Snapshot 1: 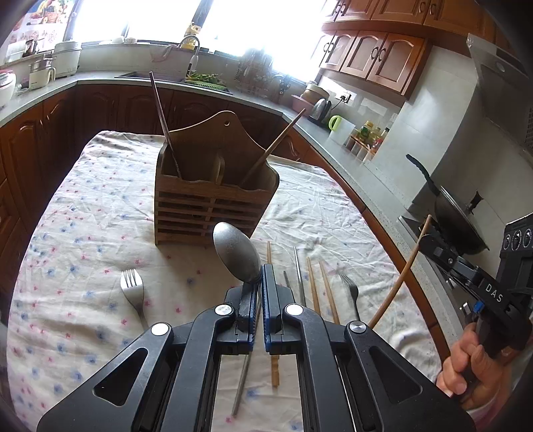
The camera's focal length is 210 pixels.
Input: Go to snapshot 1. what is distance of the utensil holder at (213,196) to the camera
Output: About 23.7 centimetres.
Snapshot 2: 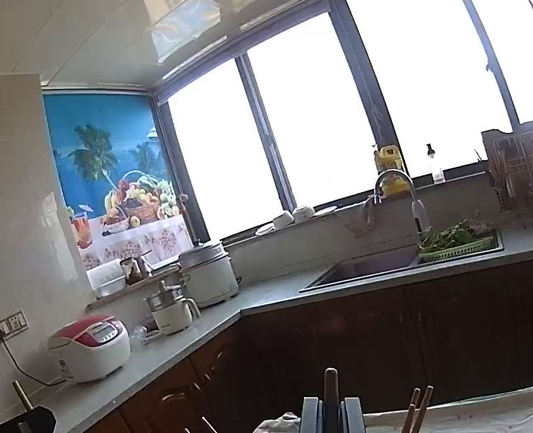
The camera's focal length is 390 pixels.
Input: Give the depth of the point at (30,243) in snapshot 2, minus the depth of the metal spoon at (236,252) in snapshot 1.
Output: 139.0 centimetres.
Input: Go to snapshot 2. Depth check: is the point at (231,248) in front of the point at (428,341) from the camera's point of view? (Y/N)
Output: N.
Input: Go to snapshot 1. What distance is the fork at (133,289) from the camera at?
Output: About 19.7 centimetres.
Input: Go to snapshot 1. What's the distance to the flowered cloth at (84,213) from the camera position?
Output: About 24.4 centimetres.
